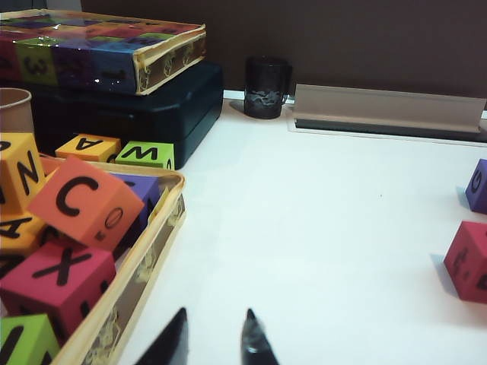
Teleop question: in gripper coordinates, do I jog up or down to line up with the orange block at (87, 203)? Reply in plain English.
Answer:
In the end effector's frame, the vertical direction toward the orange block at (87, 203) is down.
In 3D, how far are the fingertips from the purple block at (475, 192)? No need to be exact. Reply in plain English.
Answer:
Straight-line range from the fingertips to the purple block at (475, 192): 44 cm.
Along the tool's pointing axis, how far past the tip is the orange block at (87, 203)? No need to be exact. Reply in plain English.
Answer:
For the fingertips to be even with the orange block at (87, 203), the arm must advance 14 cm.
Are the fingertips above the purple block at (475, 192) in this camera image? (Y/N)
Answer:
N.
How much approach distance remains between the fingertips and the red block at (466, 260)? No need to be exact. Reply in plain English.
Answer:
The gripper's remaining advance to be level with the red block at (466, 260) is 17 cm.
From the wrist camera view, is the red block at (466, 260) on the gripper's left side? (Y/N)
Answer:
N
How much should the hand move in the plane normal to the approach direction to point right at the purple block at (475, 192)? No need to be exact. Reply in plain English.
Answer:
To center the purple block at (475, 192) on the tool axis, the gripper moves 28 cm right and 14 cm down.
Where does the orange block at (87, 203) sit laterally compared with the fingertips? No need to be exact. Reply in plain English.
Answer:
In the left-right direction, the orange block at (87, 203) is displaced from the claw by 11 cm left.
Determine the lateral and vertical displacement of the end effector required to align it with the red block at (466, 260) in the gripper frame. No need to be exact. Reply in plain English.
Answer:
To line the gripper up with the red block at (466, 260) in its own frame, it should move 19 cm right and 12 cm down.
